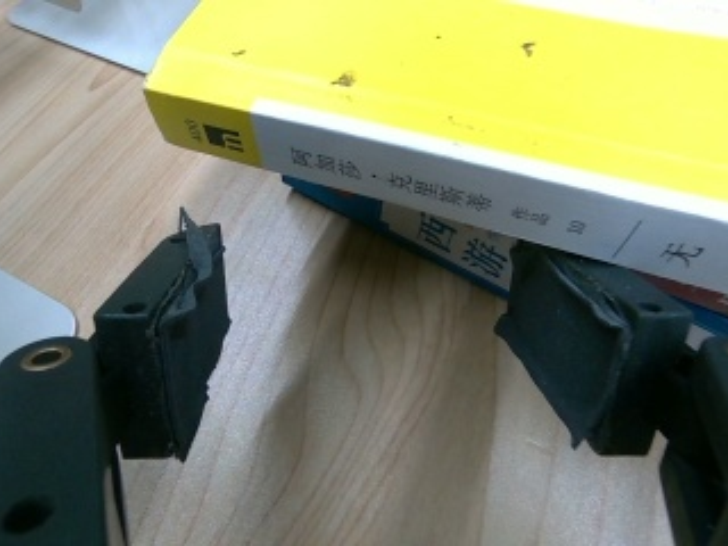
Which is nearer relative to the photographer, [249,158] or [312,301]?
[249,158]

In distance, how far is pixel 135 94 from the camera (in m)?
0.18

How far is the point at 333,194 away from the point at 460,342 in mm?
53

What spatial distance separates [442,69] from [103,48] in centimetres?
17.0

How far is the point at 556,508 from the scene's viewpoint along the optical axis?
0.352 ft

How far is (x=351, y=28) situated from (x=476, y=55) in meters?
0.02

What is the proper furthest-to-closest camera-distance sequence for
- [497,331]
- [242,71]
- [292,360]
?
[292,360] > [497,331] > [242,71]

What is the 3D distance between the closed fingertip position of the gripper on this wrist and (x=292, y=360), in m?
0.03

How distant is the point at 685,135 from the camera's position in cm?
6.8

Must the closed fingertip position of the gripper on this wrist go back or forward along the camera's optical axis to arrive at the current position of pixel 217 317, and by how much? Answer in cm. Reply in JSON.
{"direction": "back", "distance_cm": 2.1}

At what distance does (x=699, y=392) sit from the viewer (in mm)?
66

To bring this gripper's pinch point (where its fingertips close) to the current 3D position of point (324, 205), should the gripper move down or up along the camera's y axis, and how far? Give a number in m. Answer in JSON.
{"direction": "up", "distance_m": 0.027}

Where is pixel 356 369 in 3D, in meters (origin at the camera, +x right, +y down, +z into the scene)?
(-0.002, 0.024, 0.123)

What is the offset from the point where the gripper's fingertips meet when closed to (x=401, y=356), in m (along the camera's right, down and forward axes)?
(0.005, 0.014, 0.012)

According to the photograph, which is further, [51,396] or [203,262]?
[203,262]

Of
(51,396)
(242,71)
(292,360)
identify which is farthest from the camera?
(292,360)

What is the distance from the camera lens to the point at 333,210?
14.7 centimetres

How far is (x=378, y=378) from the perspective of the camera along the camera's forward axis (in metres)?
0.12

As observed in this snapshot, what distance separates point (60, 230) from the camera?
0.476 feet

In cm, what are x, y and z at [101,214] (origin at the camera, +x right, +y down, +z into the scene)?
(-8.2, -1.8, 14.8)

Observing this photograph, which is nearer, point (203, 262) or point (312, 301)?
point (203, 262)

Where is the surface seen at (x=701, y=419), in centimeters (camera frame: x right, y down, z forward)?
(4.2, 1.8, 6.4)

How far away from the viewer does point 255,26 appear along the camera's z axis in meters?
0.08

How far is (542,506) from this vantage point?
108 millimetres

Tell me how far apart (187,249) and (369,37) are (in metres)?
0.05
